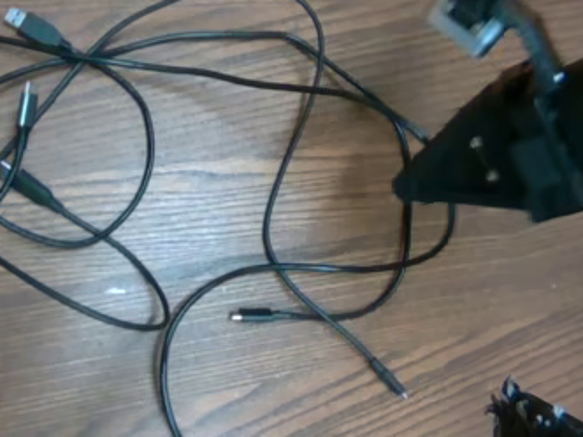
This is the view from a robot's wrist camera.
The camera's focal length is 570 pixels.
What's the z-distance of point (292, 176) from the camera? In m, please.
About 0.440 meters from the camera.
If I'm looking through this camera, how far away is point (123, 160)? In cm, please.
39.5 centimeters from the camera.
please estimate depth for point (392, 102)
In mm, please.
Depth: 483 millimeters.
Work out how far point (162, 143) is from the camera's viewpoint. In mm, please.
407 millimeters.
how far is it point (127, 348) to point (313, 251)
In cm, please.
Around 15.4 centimeters.
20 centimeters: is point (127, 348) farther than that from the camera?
yes
